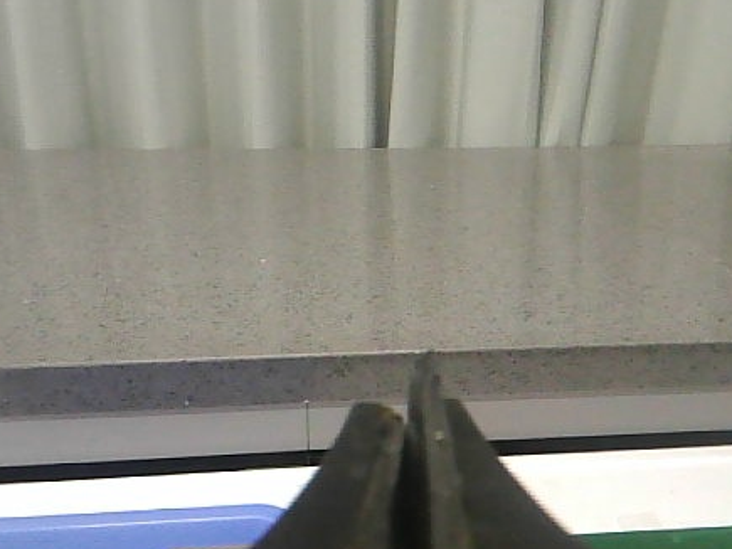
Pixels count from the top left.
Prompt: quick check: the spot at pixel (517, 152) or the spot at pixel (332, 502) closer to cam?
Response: spot at pixel (332, 502)

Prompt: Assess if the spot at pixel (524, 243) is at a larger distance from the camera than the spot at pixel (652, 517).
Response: yes

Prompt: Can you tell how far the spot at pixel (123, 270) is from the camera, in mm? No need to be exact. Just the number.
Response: 752

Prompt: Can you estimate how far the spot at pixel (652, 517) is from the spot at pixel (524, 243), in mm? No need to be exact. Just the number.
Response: 309

